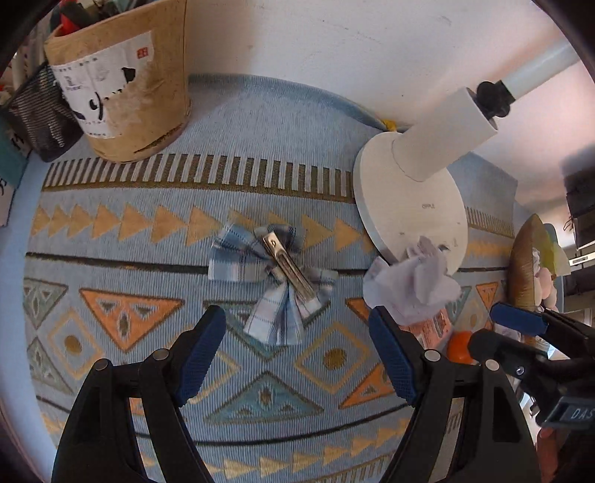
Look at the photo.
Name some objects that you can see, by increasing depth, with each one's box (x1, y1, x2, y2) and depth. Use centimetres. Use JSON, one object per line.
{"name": "crumpled white paper", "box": [363, 236, 461, 326], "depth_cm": 12.6}
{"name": "plaid bow hair clip", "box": [208, 224, 338, 346], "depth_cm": 13.8}
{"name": "orange packet", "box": [399, 308, 452, 349], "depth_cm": 15.7}
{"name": "white lamp base", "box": [353, 132, 468, 275], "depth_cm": 17.4}

